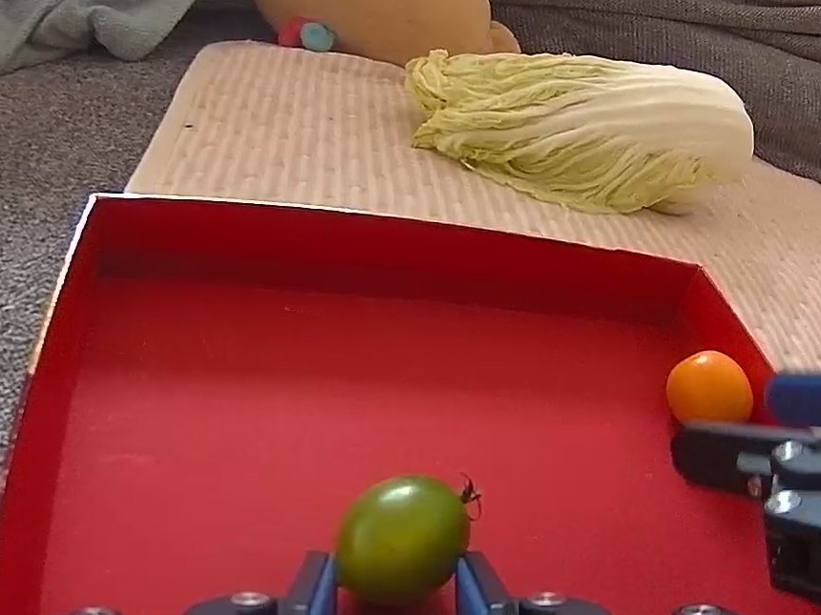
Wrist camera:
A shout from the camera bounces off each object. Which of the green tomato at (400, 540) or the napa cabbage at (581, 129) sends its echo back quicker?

the green tomato

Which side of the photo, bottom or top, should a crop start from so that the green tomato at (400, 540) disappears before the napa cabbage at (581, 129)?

bottom

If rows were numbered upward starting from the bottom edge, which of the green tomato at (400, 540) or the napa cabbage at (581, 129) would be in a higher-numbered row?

the napa cabbage

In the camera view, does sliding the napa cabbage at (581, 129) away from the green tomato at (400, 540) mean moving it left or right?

right

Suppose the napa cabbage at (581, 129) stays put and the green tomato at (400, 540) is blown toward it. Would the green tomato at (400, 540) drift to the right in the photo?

yes

